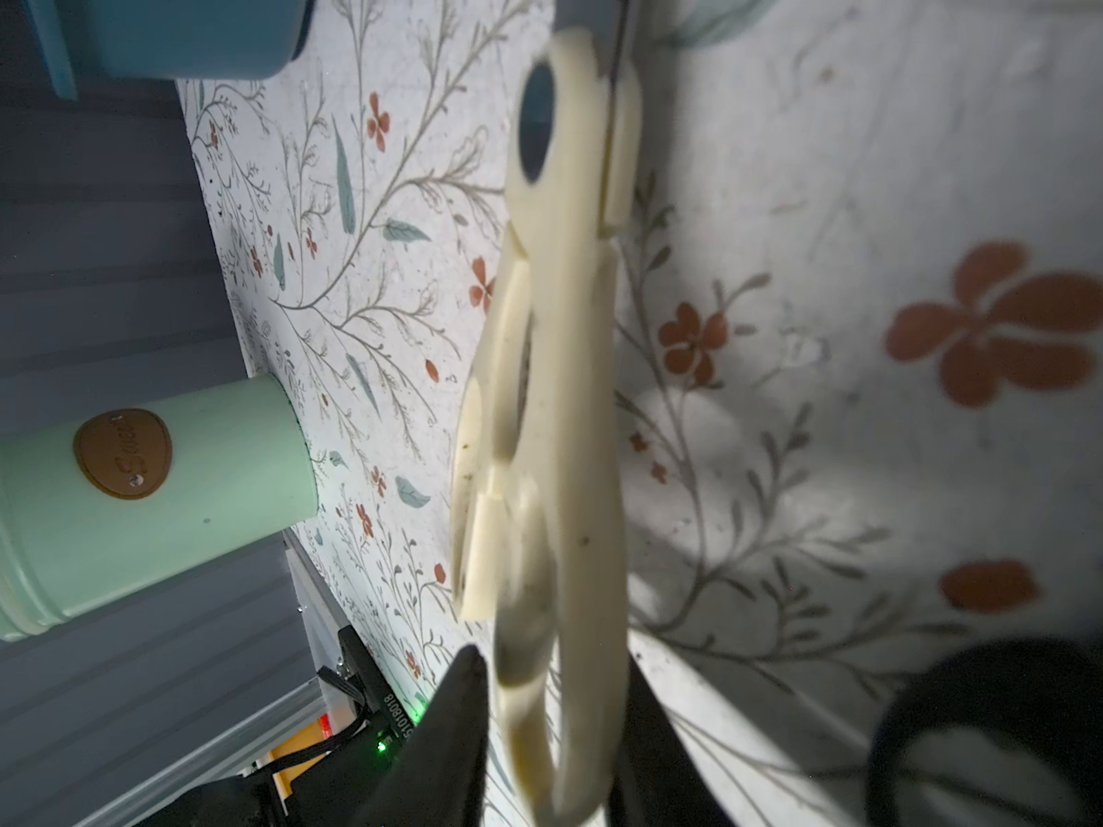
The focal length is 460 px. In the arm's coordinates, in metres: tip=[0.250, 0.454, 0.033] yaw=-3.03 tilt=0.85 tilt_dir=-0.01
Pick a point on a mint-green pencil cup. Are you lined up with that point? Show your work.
Mint-green pencil cup: at (78, 512)
Where the gripper would land if it went straight down: (620, 612)
Offset right in the picture ≈ -0.258 m
Offset up in the picture ≈ -0.054 m (measured parallel to the ground, though from here the point appears above the landing spot)
Picture right, in the arm's axes = (cos(yaw), sin(yaw)) = (cos(-3.03), sin(-3.03)) = (-0.994, -0.111)
Picture up, in the arm's axes = (-sin(yaw), cos(yaw)) = (0.111, -0.994)
Move = offset right × picture right + offset up × picture up = -0.258 × (-0.994, -0.111) + (-0.054) × (0.111, -0.994) = (0.250, 0.082) m
New position = tip + move = (0.250, 0.454) + (0.250, 0.082) = (0.500, 0.536) m
Distance to move = √(0.250² + 0.082²) = 0.263 m
Lined up (within 0.02 m)? 0.263 ≥ 0.02, so no
